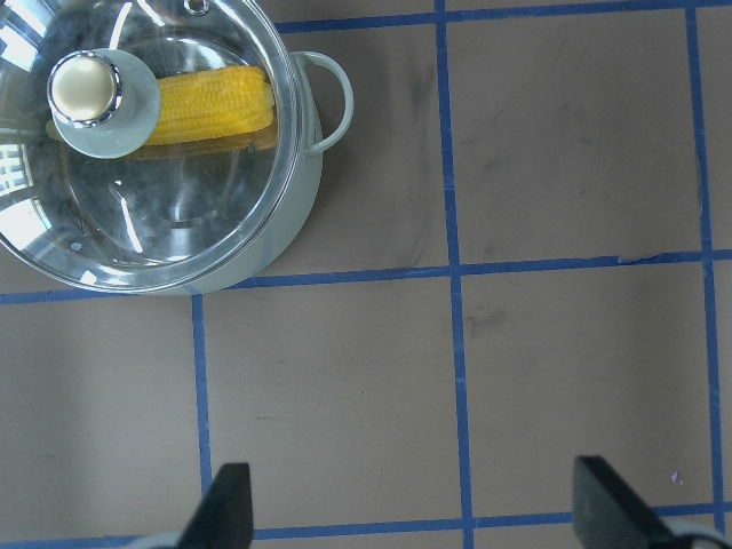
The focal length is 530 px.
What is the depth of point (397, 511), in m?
0.496
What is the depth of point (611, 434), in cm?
49.4
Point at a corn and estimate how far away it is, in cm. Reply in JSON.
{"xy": [214, 103], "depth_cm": 39.9}
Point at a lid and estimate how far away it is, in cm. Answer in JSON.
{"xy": [145, 220], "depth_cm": 44.4}
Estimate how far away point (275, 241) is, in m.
0.423
